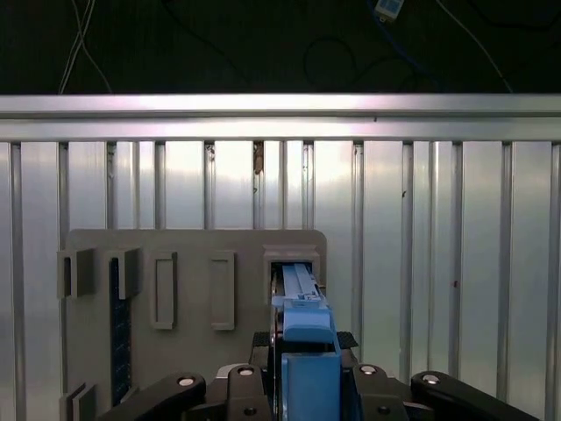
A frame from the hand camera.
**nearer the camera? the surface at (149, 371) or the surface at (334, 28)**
the surface at (149, 371)

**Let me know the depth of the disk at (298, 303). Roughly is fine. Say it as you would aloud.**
fifteen centimetres

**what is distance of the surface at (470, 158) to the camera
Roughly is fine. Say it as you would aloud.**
twenty-eight centimetres

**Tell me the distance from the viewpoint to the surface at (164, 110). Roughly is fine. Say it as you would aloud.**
twenty-eight centimetres

